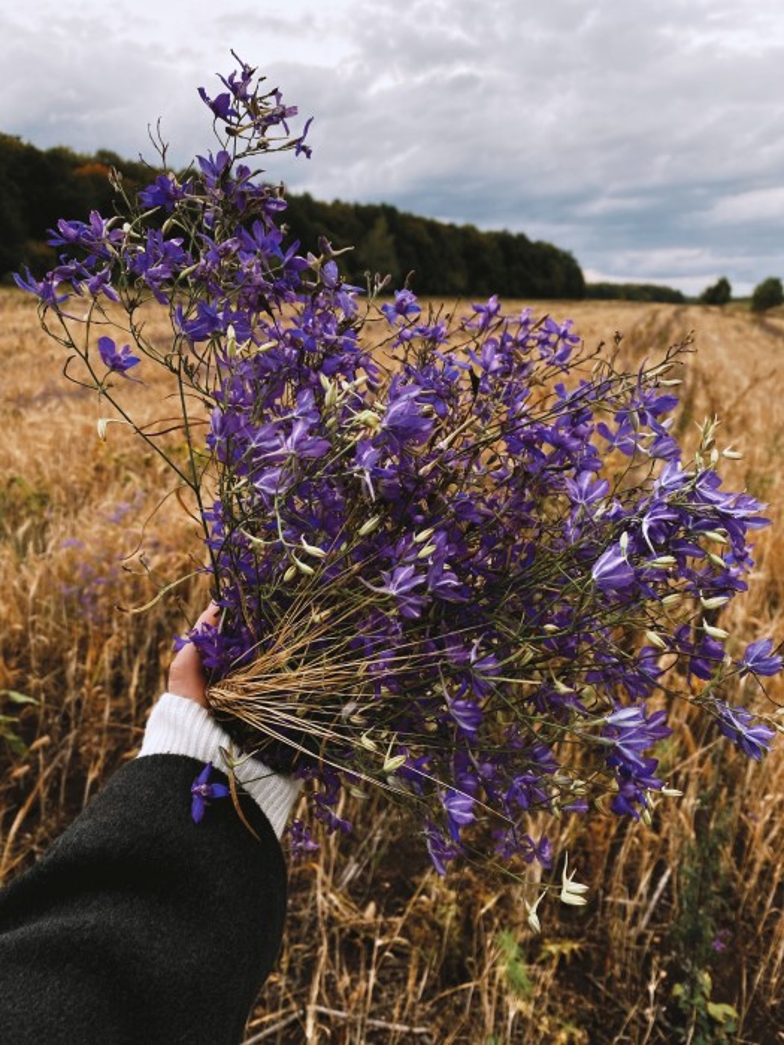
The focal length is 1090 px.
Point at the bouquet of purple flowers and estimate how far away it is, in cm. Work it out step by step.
Location: (418, 512)
Opposite edges: (120, 184), (663, 787)
Size in pixels = √((663 − 120)² + (787 − 184)²) = 811 px
Physical size ≈ 42.0 cm
Depth = focal length × physical size ÷ size in pixels = 1090 × 42.0 ÷ 811 = 56.4 cm
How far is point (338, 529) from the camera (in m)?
0.560
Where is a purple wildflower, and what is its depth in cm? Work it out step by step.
Location: (205, 793)
Opposite edges: (194, 823), (211, 763)
Size in pixels = √((211 − 194)² + (823 − 763)²) = 62 px
Physical size ≈ 3.1 cm
Depth = focal length × physical size ÷ size in pixels = 1090 × 3.1 ÷ 62 = 54.5 cm
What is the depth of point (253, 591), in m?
0.571
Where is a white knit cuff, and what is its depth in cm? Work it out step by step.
Location: (206, 747)
Opposite edges: (153, 709), (291, 805)
Size in pixels = √((291 − 153)² + (805 − 709)²) = 168 px
Physical size ≈ 8.7 cm
Depth = focal length × physical size ÷ size in pixels = 1090 × 8.7 ÷ 168 = 56.4 cm
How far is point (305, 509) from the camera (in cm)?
56.2
